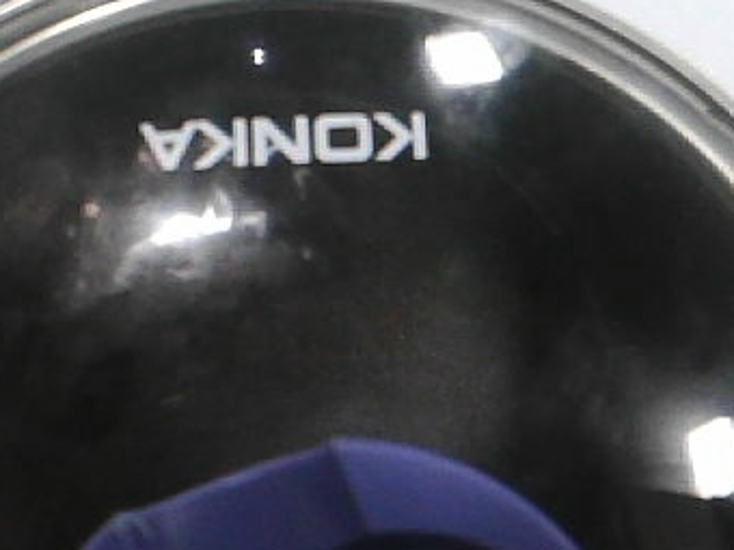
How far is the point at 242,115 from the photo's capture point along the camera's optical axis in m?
0.154

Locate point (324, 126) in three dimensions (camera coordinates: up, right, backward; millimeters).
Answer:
(22, -6, -155)

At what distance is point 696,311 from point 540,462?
1.25 inches

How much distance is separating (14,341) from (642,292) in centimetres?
9.2

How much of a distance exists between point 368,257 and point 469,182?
19mm

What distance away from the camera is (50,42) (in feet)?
0.504

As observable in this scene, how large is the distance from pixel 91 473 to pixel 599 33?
9.8cm

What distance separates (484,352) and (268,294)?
33 mm

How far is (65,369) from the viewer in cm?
15.2

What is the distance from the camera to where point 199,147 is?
15.4 cm

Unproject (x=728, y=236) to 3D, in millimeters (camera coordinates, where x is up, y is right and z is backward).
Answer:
(6, 52, -156)

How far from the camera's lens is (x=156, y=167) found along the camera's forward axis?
0.505 ft

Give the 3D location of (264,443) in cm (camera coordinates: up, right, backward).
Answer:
(-2.4, -1.5, -15.1)

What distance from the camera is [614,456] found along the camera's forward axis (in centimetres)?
15.5

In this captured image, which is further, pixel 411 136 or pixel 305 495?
pixel 411 136

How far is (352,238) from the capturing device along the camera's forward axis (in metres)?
0.154

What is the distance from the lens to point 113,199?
15.4 centimetres

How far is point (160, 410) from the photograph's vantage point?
15.1cm

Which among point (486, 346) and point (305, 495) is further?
point (486, 346)

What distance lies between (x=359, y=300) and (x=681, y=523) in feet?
0.208
